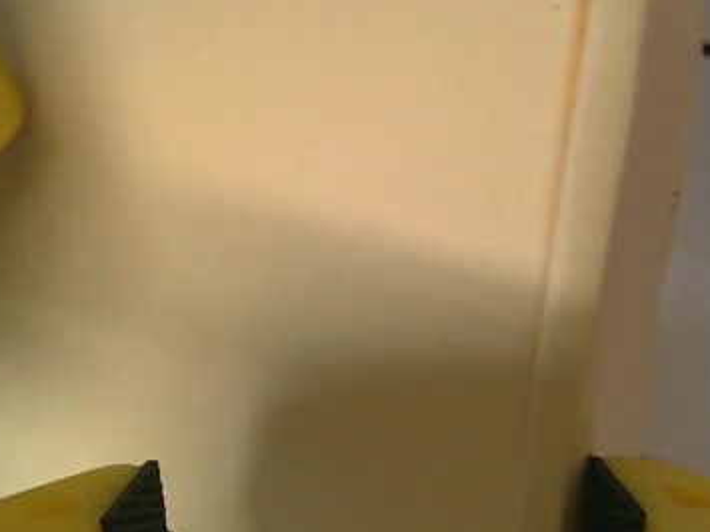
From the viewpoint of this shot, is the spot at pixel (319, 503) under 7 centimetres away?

No

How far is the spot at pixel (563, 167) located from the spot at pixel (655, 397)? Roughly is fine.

11 centimetres

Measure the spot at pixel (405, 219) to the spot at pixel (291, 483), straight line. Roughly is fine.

4 centimetres

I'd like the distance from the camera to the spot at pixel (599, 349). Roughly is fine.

9 centimetres

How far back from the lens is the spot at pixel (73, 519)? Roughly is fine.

8 centimetres

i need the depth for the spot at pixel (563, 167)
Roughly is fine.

8 centimetres

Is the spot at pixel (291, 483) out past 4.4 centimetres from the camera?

Yes

